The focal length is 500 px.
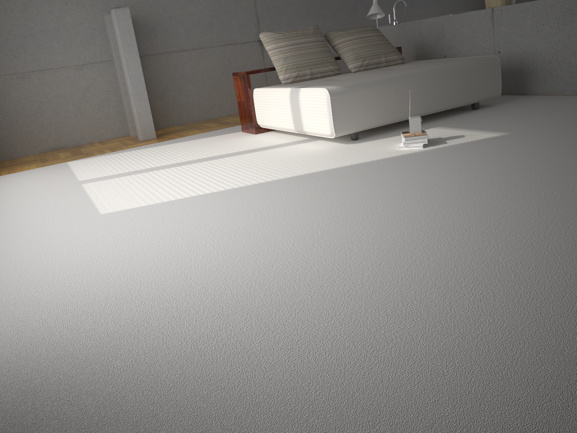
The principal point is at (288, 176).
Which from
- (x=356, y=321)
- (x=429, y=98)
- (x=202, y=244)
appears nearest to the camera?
(x=356, y=321)

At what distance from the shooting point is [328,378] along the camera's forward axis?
4.49ft

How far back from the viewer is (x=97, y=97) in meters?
7.11

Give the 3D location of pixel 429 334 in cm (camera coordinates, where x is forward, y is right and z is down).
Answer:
(150, 42, 47)

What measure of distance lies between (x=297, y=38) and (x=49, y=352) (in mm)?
4586

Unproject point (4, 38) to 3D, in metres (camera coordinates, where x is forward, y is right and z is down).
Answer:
(6.47, -3.69, -1.80)

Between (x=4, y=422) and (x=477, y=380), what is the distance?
1288 mm

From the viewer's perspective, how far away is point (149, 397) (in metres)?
1.40

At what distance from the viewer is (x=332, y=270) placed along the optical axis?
6.60ft

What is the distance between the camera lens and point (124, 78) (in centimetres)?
690

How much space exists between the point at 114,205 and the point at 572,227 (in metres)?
2.82

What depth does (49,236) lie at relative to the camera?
3.02 m

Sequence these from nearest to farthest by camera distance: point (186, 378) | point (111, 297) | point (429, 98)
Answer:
1. point (186, 378)
2. point (111, 297)
3. point (429, 98)

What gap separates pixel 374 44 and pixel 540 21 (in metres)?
1.77

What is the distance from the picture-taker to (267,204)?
301 centimetres

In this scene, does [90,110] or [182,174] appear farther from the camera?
[90,110]

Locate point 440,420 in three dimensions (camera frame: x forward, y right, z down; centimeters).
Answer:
(117, 36, 57)

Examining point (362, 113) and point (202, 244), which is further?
point (362, 113)

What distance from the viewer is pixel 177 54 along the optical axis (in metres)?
7.54

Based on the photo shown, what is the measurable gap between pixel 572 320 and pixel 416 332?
0.45m

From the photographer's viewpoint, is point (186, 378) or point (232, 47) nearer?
point (186, 378)

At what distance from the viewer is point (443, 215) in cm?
243

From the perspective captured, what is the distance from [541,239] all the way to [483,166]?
3.92 feet
